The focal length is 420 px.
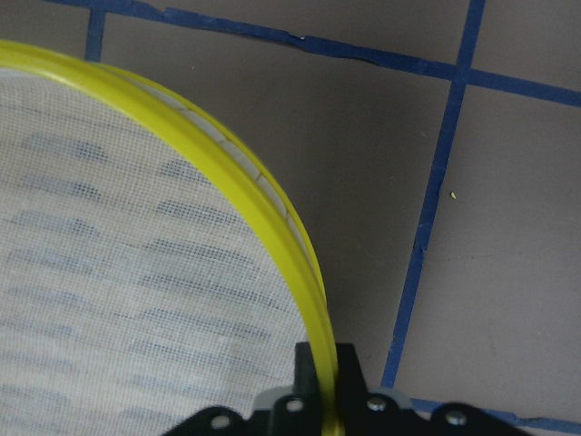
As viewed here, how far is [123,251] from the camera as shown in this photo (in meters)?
0.158

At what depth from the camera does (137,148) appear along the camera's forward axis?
0.147 metres

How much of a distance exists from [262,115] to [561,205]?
0.214 m

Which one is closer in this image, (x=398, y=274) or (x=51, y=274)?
(x=51, y=274)

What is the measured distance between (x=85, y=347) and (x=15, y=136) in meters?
0.083

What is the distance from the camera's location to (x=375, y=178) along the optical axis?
0.284 metres

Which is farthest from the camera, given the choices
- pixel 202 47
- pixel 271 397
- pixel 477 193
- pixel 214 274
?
pixel 477 193

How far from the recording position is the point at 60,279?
0.528 ft

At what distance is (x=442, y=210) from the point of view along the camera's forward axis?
28.9cm

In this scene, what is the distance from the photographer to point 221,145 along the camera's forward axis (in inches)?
4.81

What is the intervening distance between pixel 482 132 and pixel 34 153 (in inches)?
10.08

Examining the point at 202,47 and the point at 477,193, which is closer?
the point at 202,47

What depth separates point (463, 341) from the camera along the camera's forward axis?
308 millimetres

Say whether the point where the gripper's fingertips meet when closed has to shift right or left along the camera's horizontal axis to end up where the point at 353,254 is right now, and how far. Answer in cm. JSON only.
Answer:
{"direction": "right", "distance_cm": 3.1}

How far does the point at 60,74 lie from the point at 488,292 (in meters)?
0.291

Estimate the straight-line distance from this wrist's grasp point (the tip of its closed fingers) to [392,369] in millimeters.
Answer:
172

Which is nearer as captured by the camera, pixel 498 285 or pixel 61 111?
pixel 61 111

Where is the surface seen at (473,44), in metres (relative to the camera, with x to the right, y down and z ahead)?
(0.116, -0.111, 0.268)

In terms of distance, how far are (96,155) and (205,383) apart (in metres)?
0.097

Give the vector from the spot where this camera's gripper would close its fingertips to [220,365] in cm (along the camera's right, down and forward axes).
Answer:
(-4.0, 0.0, 0.6)

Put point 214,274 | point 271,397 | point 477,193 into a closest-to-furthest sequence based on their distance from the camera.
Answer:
point 271,397
point 214,274
point 477,193

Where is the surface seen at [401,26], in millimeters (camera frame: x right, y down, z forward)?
(69, -122, 265)

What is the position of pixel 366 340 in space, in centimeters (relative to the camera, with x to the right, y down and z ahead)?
(5.4, 8.8, 30.7)

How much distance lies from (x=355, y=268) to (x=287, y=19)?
0.556 ft

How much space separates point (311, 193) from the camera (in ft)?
0.935

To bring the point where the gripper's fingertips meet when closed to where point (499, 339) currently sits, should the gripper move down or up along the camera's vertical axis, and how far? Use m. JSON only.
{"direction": "down", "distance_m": 0.030}

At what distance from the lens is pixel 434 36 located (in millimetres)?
267
